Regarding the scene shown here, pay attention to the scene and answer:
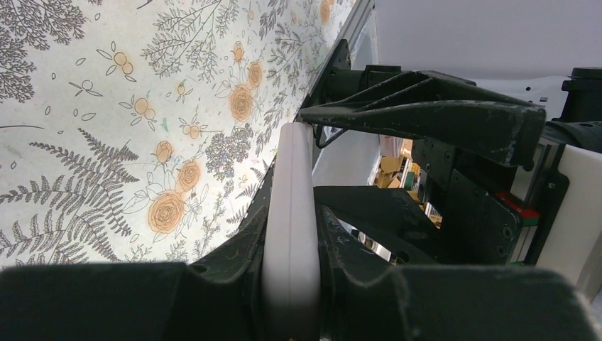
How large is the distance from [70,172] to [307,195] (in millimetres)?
183

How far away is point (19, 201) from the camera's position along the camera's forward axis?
182mm

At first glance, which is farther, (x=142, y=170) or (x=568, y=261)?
(x=142, y=170)

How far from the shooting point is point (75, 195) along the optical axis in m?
0.209

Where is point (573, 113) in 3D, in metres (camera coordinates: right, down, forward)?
(0.344, -0.077, 0.384)

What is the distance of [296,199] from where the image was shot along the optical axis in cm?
11.1

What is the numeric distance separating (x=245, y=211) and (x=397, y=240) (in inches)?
10.19

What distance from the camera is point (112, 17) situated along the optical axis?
8.29 inches

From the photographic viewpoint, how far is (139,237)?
0.261 m

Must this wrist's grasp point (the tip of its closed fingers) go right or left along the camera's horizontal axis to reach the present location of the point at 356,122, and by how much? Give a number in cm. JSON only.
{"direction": "right", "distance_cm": 3.1}

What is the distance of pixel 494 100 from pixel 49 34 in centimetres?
24.6

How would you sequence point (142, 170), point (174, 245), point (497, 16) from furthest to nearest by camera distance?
point (497, 16) → point (174, 245) → point (142, 170)

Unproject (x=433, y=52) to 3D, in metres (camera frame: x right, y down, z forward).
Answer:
(0.332, -0.307, 0.767)

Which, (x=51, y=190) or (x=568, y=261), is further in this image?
(x=51, y=190)

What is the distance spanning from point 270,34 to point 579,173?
34.7 centimetres

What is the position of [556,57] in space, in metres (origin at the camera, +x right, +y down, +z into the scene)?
(0.563, -0.256, 0.668)

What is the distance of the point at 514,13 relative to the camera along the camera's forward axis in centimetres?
63.0

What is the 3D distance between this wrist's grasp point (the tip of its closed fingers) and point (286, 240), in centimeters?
5.9

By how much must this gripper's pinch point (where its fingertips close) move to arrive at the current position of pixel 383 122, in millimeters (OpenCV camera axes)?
(44, -45, 7)

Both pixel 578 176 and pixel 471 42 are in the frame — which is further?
pixel 471 42

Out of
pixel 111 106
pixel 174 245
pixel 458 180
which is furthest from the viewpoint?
pixel 174 245

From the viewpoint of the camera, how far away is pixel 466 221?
0.159 metres

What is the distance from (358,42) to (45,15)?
0.587m

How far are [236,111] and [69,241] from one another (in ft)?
0.656

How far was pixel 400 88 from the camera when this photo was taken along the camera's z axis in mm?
188

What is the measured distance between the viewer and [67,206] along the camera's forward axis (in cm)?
20.6

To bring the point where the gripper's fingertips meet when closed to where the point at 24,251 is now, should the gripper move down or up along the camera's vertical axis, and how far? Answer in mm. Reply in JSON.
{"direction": "down", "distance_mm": 30}
